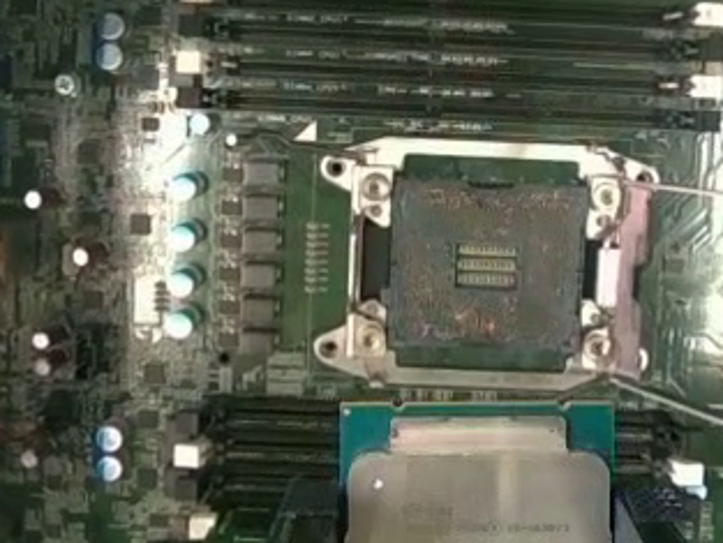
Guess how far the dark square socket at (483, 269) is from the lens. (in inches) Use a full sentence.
From where the picture was taken, the dark square socket at (483, 269) is about 11.1 in away.
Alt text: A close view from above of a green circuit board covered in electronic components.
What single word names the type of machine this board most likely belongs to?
Computer
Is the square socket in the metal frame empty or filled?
The socket is empty, with its contact area exposed.
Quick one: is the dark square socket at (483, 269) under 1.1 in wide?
no
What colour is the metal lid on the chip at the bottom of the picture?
The chip's metal lid is silvery grey.
